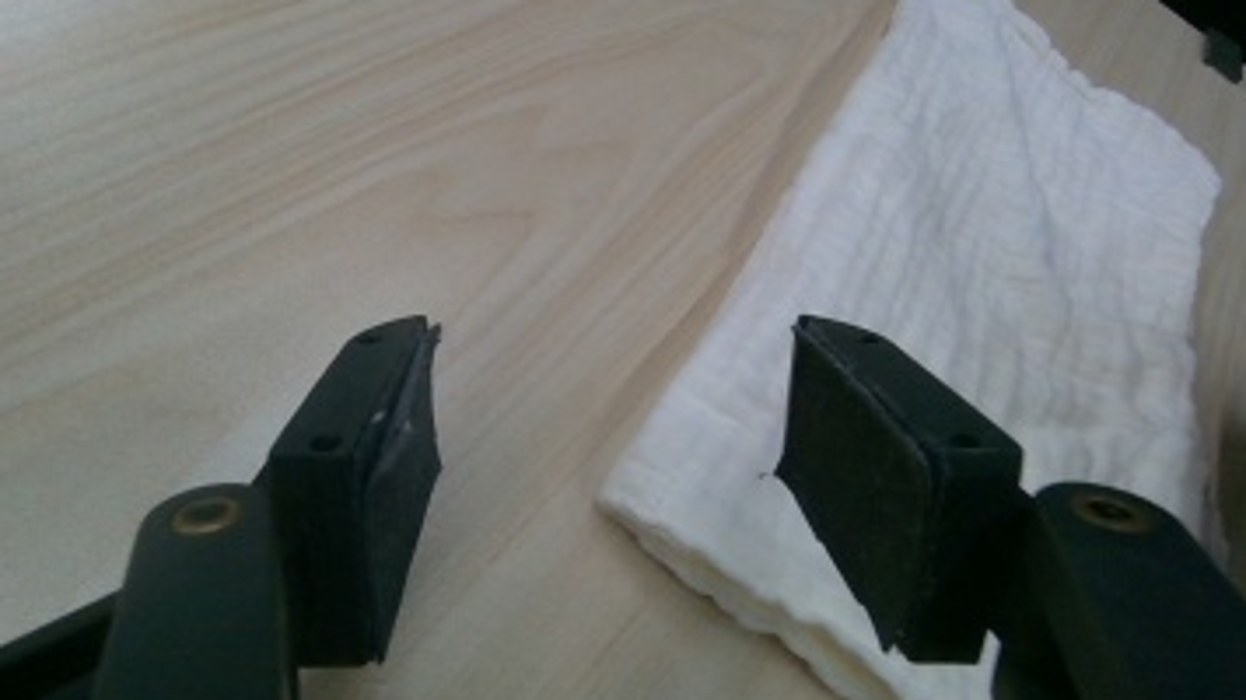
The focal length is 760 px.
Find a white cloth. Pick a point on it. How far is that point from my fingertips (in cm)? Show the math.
Where the fingertips would meet: pixel (604, 376), depth: about 11.4 cm
White cloth: pixel (985, 229), depth: about 22.9 cm
Forward = object depth - fingertip depth = 22.9 - 11.4 = 11.5 cm
Right of the fingertips: about 12.6 cm
Down from the fingertips: about -3.7 cm
Straight-line distance = sqrt(forward^2 + right^2 + down^2) = sqrt(11.5^2 + 12.6^2 + (-3.7)^2) = 17.5 cm
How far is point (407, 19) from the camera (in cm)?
20.0
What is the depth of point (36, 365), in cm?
12.6
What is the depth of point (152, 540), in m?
0.07
